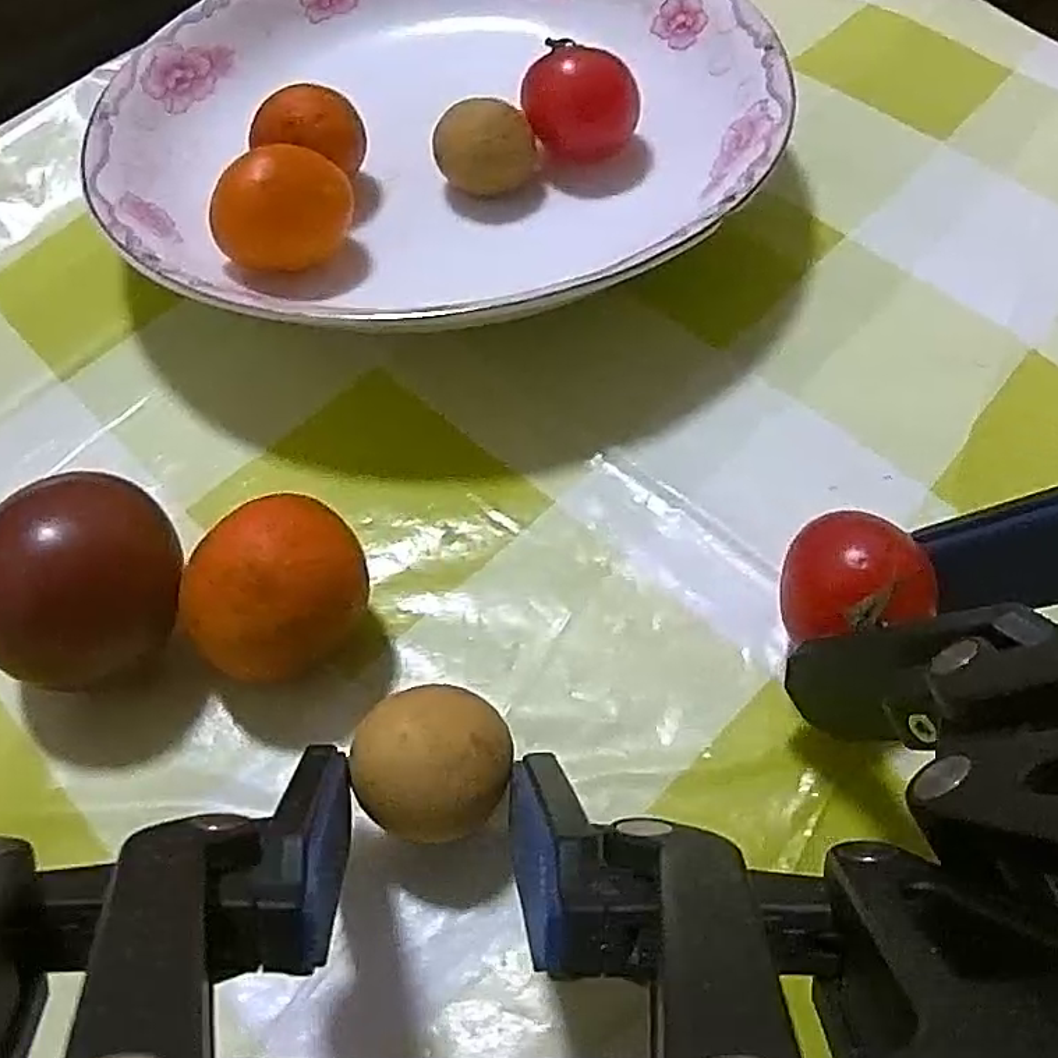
Q: Next: the red tomato located at <580, 96> or the orange located at <279, 575>, which is closer to the camera?
A) the orange B) the red tomato
A: A
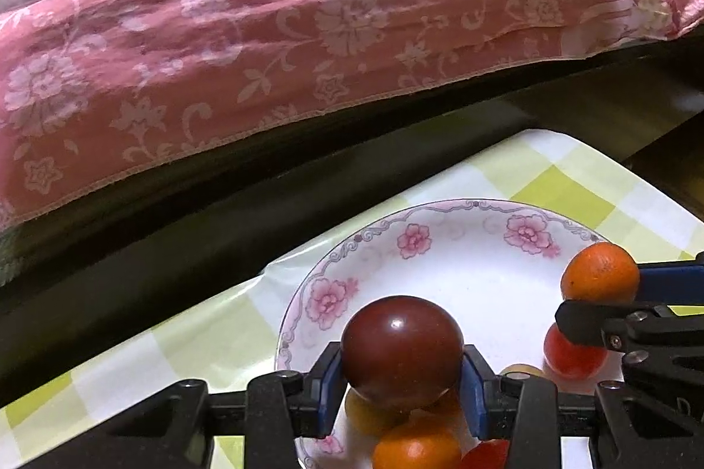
Q: Next: the white flowered plate or the glossy dark maroon round fruit located at <403, 346>, which is closer to the camera?
A) the glossy dark maroon round fruit B) the white flowered plate
A: A
